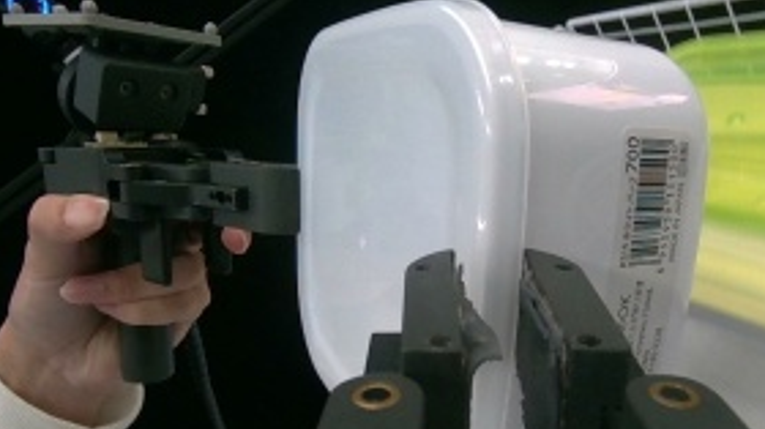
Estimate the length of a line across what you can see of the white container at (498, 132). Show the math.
Physical size ≈ 13.1 cm
Edges: (299, 245), (695, 245)
Size in the image = 695 − 299 = 396 px
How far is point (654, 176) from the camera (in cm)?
14.9
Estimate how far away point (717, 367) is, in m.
0.430
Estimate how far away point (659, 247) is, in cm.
15.8
